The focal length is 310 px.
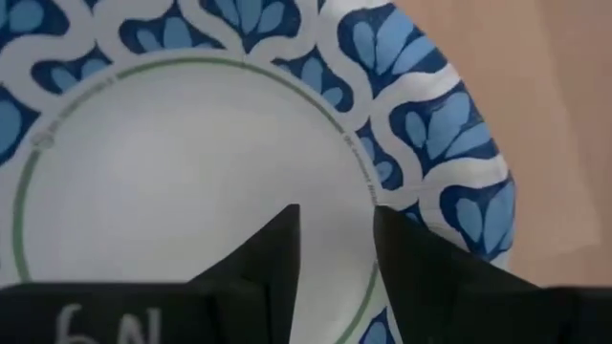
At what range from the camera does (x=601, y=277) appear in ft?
0.437

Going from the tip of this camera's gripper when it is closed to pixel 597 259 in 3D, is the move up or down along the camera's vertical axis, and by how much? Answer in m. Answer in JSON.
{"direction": "down", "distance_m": 0.019}

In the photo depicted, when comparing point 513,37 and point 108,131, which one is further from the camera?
point 513,37

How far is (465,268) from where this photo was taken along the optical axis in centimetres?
6.4

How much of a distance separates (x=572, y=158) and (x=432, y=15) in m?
0.086

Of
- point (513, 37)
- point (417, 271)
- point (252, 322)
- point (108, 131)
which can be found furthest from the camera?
point (513, 37)

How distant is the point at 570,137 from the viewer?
0.433ft

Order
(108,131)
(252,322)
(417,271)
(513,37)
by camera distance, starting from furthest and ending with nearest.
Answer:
(513,37), (108,131), (417,271), (252,322)

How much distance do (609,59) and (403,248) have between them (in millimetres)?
137

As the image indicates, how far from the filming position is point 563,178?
0.132 m

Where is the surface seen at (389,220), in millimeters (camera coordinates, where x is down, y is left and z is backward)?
(14, -25, -93)

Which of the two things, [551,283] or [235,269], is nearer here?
[235,269]

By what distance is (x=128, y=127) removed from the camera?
4.32 inches

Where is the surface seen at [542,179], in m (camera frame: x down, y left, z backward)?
(0.003, -0.103, -0.132)

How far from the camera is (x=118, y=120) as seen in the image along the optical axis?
109 mm

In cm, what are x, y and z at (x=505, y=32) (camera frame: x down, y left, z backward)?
(-6.0, -8.6, -13.1)

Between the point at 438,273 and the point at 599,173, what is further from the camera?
the point at 599,173

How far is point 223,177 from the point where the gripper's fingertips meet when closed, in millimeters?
44

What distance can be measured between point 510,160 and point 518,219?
0.026m

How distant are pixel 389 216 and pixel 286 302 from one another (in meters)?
0.040

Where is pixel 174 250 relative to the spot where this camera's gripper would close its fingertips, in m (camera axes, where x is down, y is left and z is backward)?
(0.010, 0.058, -0.002)

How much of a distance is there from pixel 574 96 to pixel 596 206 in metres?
0.049

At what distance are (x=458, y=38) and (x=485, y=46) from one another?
12mm

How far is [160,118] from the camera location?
11.1 cm

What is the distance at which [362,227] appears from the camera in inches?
4.70

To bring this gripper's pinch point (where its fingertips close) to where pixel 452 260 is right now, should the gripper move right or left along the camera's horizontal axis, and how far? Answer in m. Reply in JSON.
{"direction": "right", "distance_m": 0.022}

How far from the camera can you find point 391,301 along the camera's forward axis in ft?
0.283
